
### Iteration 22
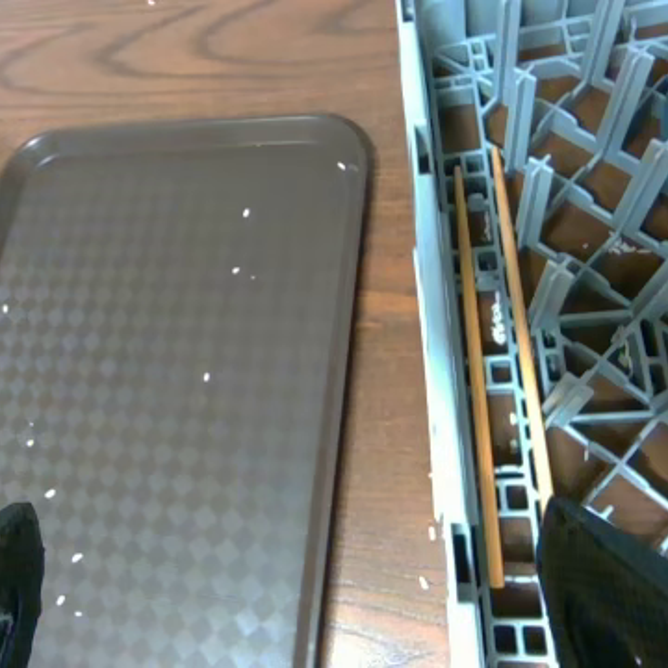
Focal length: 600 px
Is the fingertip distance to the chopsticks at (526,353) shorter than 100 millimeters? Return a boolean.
False

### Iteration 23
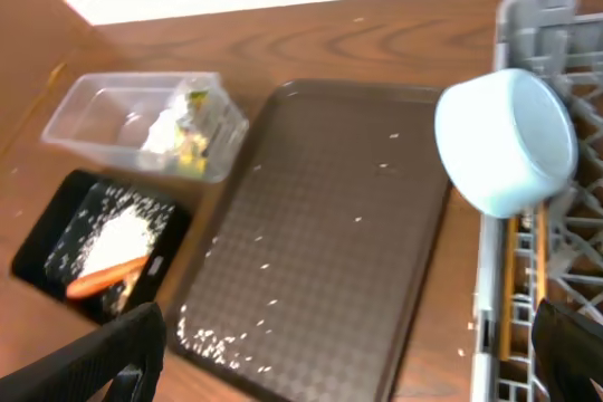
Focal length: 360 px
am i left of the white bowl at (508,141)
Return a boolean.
True
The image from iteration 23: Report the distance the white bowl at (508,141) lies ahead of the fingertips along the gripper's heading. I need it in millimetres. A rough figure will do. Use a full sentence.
The remaining forward travel before the fingers are even with the white bowl at (508,141) is 165 millimeters.
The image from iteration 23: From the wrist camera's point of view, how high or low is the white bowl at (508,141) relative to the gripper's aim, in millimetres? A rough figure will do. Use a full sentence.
Relative to where the jaws point in the wrist view, the white bowl at (508,141) is 6 millimeters up.
